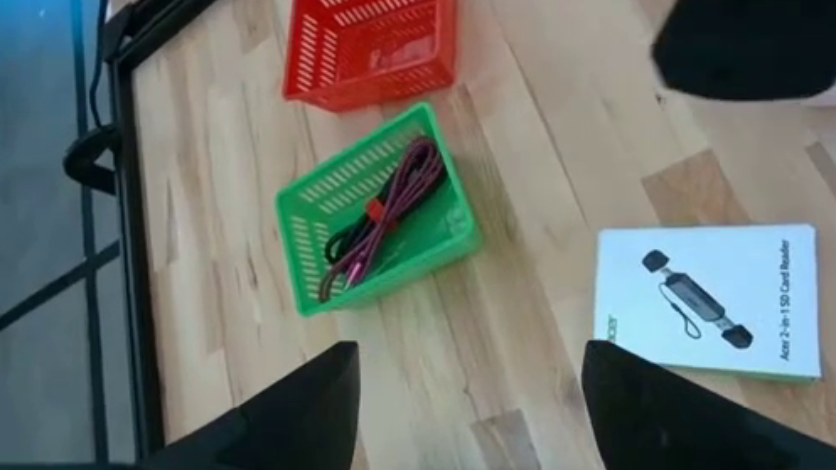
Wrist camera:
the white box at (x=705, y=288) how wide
83 mm, roughly.
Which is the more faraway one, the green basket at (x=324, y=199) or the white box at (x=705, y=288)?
The green basket, I'd say.
